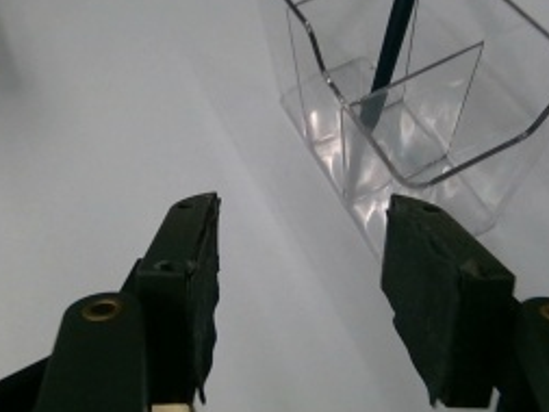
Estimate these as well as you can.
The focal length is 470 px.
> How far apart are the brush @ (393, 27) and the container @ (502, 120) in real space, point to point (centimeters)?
5.6 centimeters.
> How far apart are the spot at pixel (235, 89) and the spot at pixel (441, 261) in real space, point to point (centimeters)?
23.4 centimeters.
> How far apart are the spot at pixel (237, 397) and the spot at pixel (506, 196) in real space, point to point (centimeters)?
14.3 centimeters.
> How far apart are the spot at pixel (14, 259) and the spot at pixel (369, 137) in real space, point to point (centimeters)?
21.3 centimeters.
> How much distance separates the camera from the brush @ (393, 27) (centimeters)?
18.8 centimeters.
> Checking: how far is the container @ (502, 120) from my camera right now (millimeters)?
187 millimeters.
